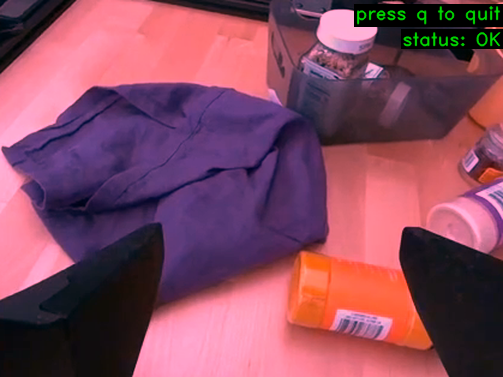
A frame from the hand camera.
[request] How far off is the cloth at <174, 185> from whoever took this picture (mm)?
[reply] Maybe 308 mm.
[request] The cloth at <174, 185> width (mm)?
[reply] Approximately 228 mm.
